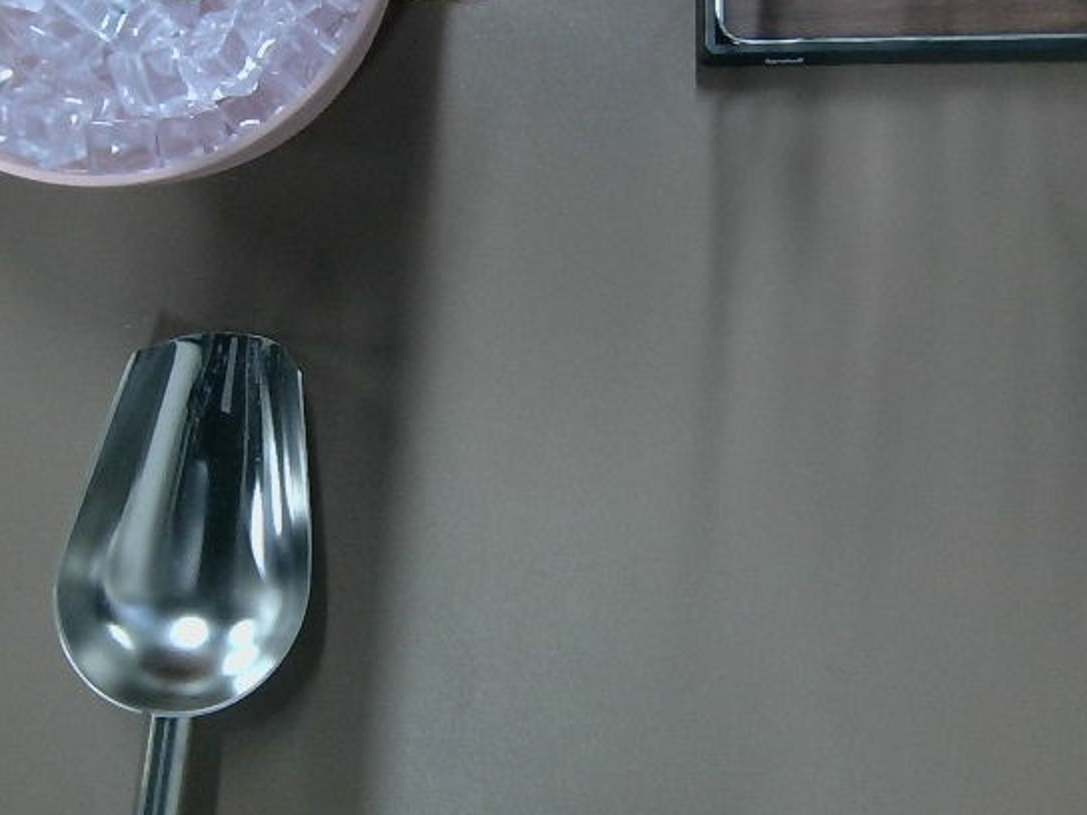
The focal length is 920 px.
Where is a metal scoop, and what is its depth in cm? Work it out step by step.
Position in the image: (182, 578)
Edges: (182, 338), (182, 778)
Apparent span = 778 - 338 = 440 px
True span ≈ 17.5 cm
Depth = focal length * true span / apparent span = 920 * 17.5 / 440 = 36.6 cm
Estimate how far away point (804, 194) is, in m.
0.39
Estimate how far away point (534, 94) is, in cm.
38.9
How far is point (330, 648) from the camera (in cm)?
39.0
